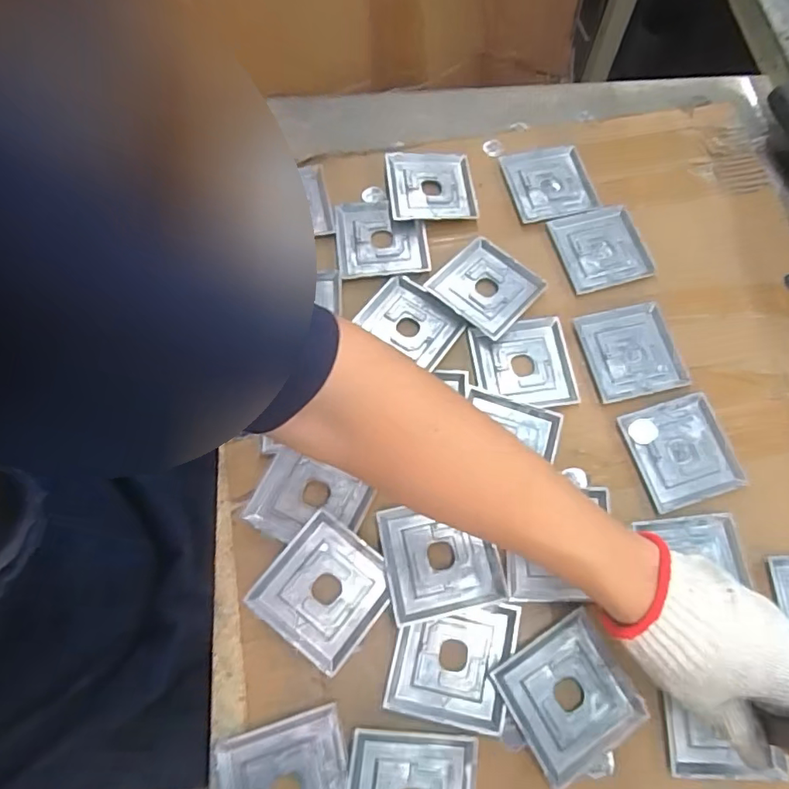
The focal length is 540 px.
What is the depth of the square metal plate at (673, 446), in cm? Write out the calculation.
Edges: (661, 402), (705, 501)
Physical size ≈ 9.8 cm
Apparent size = √((705 - 661)² + (501 - 402)²) = 108 px
Distance = focal length · physical size / apparent size = 540 · 9.8 / 108 = 49.0 cm
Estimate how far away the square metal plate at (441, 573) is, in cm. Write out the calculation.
Edges: (399, 507), (419, 620)
Physical size ≈ 9.3 cm
Apparent size = √((419 - 399)² + (620 - 507)²) = 115 px
Distance = focal length · physical size / apparent size = 540 · 9.3 / 115 = 43.7 cm
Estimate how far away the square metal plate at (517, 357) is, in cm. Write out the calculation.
Edges: (472, 362), (571, 362)
Physical size ≈ 9.5 cm
Apparent size = 571 - 472 = 99 px
Distance = focal length · physical size / apparent size = 540 · 9.5 / 99 = 51.8 cm
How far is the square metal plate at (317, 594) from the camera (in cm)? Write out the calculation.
Edges: (367, 544), (284, 641)
Physical size ≈ 10.2 cm
Apparent size = √((367 - 284)² + (641 - 544)²) = 128 px
Distance = focal length · physical size / apparent size = 540 · 10.2 / 128 = 43.0 cm
